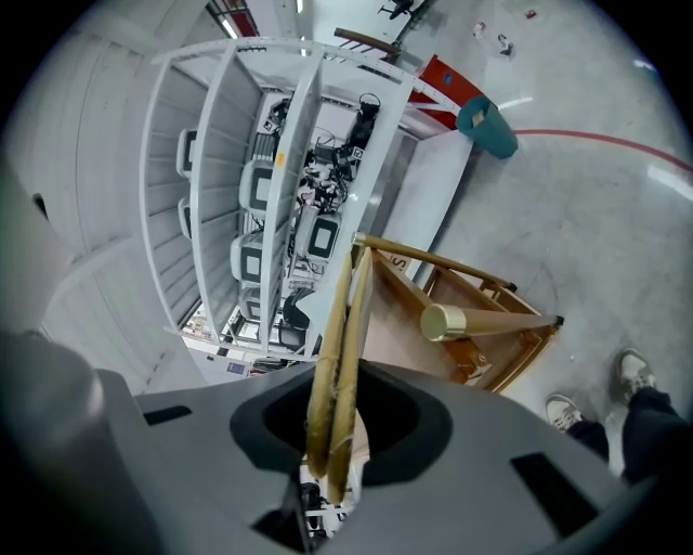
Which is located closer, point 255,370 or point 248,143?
point 248,143

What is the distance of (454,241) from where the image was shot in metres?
0.854

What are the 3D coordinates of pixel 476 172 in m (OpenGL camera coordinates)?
(0.774, 0.643, -0.699)

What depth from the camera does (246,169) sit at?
71.8cm

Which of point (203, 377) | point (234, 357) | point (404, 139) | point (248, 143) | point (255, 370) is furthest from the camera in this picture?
point (234, 357)

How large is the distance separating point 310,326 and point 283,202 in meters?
1.032

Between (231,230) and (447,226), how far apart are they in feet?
5.178

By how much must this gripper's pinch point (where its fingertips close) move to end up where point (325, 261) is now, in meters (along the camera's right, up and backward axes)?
(-0.121, 0.190, -0.963)

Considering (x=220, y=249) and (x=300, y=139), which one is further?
(x=220, y=249)

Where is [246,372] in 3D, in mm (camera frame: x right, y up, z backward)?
(-2650, -2415, -3713)

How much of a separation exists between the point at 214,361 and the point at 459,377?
551.5 cm

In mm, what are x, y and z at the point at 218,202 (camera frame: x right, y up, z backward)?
(-802, 510, -826)

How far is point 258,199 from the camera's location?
809mm

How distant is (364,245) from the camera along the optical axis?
0.968 ft

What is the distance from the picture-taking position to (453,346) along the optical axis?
0.110m

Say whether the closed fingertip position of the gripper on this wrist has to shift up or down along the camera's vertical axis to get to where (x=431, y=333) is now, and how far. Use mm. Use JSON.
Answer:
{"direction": "up", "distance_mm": 20}

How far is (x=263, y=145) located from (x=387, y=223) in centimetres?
126.9

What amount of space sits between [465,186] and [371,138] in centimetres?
62.8

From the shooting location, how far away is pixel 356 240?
0.289 m

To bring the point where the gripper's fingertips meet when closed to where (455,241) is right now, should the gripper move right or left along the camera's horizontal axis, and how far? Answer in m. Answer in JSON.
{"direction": "right", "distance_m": 0.660}

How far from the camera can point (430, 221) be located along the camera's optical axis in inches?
33.66

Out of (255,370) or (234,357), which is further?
(234,357)

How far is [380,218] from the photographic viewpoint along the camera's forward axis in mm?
1362

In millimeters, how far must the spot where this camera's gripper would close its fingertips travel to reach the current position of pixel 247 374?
4974

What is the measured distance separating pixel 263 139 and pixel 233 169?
1.535 feet

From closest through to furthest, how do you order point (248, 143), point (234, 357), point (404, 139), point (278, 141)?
point (278, 141)
point (248, 143)
point (404, 139)
point (234, 357)

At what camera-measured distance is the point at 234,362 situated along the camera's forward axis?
3.818 meters
